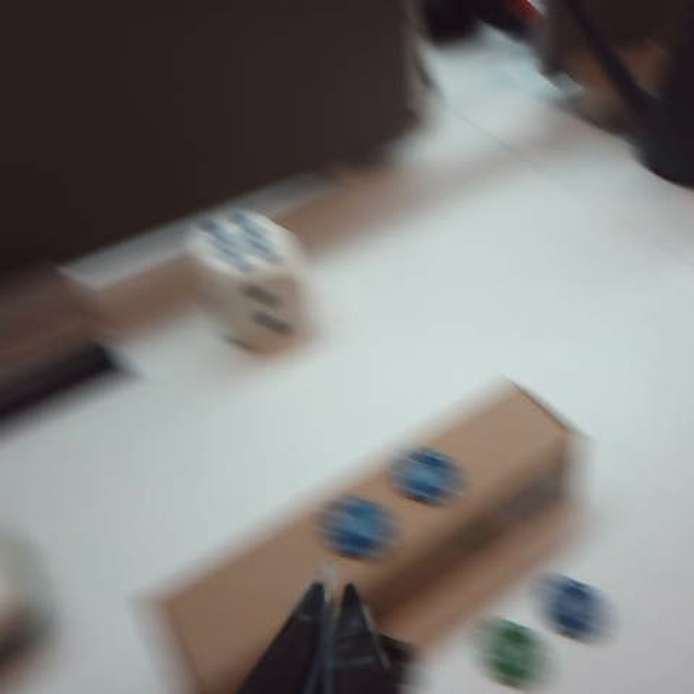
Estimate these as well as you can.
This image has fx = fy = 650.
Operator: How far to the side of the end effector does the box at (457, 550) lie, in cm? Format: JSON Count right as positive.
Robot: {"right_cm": 4.7}
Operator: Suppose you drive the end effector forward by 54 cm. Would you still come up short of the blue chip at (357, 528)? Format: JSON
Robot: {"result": false}
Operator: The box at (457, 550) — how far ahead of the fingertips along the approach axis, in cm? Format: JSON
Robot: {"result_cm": 23.4}
